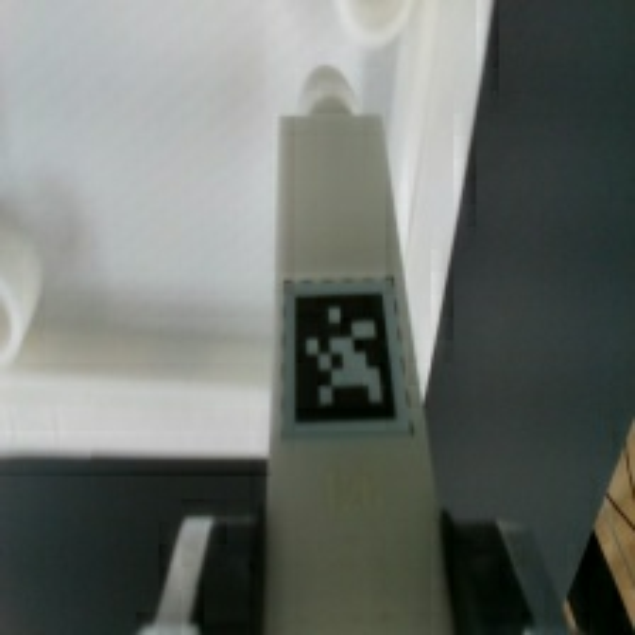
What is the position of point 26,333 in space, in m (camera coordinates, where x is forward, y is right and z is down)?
(0.215, -0.141, 0.006)

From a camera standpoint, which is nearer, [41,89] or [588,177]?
[41,89]

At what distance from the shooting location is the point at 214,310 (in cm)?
23.8

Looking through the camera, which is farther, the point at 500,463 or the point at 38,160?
the point at 500,463

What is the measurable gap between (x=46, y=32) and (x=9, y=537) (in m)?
0.197

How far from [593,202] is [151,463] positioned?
269 mm

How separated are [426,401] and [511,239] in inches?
2.94

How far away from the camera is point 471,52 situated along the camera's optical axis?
0.592 feet

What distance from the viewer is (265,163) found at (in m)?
0.215

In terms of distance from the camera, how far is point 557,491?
0.322 meters

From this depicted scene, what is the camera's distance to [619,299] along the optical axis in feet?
0.880

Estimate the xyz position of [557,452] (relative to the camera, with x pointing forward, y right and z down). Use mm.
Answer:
(308, 161, 54)

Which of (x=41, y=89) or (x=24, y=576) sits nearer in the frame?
(x=41, y=89)

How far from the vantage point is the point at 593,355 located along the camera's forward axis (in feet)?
0.924

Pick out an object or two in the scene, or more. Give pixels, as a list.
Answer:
- leg (347,369)

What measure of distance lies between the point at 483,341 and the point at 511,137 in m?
0.073

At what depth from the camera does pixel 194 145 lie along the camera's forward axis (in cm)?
21.0

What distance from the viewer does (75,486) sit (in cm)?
27.8
